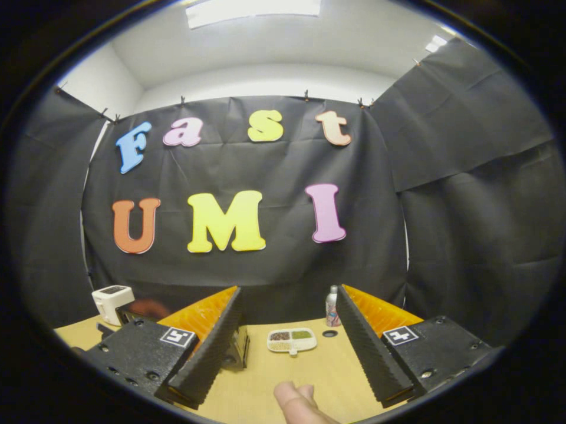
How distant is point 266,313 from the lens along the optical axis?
2.481ft

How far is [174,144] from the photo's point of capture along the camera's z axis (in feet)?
2.77

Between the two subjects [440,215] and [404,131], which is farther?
[404,131]

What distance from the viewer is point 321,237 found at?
86.3 cm

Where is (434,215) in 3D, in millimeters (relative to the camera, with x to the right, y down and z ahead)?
(713, 12, 689)

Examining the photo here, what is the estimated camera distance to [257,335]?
574mm

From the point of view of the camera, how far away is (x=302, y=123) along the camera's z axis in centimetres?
97.9

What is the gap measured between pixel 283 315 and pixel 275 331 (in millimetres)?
186

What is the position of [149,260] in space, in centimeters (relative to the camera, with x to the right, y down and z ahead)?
(-64.1, 25.9, 71.7)

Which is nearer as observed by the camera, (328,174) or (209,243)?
(209,243)

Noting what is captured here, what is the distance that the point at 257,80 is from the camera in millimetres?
1089

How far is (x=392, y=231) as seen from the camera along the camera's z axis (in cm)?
89.7

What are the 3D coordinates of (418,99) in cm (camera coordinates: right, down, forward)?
(69.7, -67.5, 62.0)

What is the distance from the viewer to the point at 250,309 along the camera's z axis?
751 millimetres

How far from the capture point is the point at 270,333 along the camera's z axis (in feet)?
1.87

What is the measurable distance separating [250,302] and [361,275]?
56.1 cm

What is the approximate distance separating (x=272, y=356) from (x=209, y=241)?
0.60 meters

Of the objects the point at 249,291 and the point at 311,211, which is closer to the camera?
the point at 249,291

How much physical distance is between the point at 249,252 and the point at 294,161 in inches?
21.60

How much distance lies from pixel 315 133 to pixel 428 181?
0.67 meters

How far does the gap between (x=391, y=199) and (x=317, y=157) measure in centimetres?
48.7
